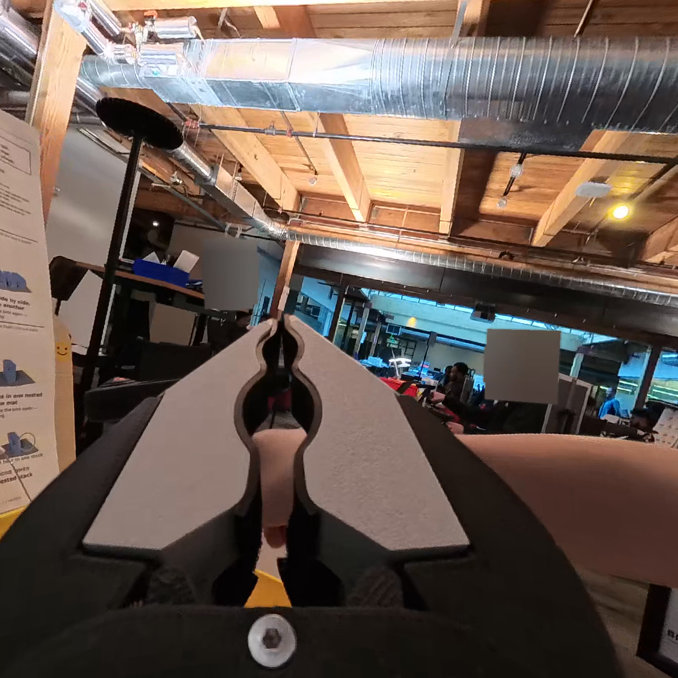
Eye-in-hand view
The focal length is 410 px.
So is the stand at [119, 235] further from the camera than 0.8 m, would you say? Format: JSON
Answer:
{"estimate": true}
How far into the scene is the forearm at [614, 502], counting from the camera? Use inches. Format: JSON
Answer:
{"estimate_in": 11}
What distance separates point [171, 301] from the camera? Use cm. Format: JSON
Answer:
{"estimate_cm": 258}
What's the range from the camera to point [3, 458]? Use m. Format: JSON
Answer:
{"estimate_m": 0.35}
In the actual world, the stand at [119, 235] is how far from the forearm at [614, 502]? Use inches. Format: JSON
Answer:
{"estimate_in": 84}
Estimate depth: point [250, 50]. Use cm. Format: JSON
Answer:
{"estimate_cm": 263}
